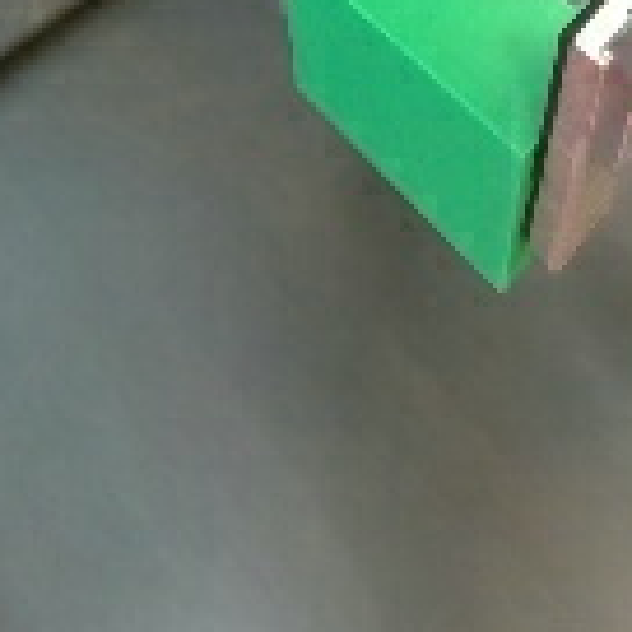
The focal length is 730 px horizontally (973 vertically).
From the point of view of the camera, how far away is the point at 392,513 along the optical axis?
177 millimetres

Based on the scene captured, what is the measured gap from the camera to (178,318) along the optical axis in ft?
0.662

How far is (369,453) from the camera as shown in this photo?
184 millimetres

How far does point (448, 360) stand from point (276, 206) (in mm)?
61

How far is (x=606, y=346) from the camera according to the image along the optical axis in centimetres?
19.2

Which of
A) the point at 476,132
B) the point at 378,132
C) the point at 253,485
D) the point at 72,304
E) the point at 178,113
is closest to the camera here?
the point at 476,132

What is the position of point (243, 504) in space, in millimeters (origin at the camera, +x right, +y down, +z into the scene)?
(-17, 34, 180)

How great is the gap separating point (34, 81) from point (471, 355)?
0.154m

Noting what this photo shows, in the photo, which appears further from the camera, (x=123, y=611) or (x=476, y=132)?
(x=123, y=611)

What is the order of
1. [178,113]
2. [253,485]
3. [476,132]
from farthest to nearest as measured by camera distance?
1. [178,113]
2. [253,485]
3. [476,132]

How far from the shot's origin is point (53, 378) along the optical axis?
196mm

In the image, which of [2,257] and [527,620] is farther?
[2,257]

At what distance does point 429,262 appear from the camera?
0.205 meters

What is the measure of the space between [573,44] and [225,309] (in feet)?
0.394

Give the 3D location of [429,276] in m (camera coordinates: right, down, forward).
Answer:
(0.032, -0.008, 0.203)

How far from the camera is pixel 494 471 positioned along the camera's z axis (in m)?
0.180

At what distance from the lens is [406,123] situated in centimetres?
14.4

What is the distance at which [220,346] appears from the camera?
0.197 m

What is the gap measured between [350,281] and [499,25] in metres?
0.082

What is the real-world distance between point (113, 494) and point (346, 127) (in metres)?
0.086

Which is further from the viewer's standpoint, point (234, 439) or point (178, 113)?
point (178, 113)

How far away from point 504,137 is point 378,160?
0.042 m

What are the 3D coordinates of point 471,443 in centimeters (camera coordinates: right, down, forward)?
(3.9, 2.4, 18.3)
